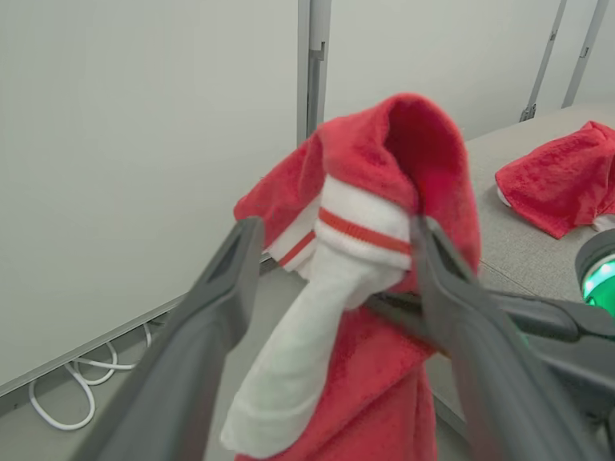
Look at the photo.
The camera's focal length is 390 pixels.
Q1. Which has the larger distance to the camera, the point at 174,94 or the point at 80,390?
A1. I'd go with the point at 80,390.

Q2. For the point at 496,110 and the point at 391,174, how much farther from the camera is the first? A rough figure will do.
A2. About 114 cm.

Q3. Now determine: the point at 401,73 or the point at 328,42, which is farther from the camera?
A3. The point at 401,73, I'd say.

Q4. How far does the camera sit from the point at 105,78? A rough figure will do.
A4. Close to 51 cm.

Q5. How distant is the point at 80,390 from the point at 105,78? A rough figure will do.
A5. The distance is about 51 cm.

Q6. The point at 328,42 is how far from the point at 496,110? A rough figure will do.
A6. approx 82 cm

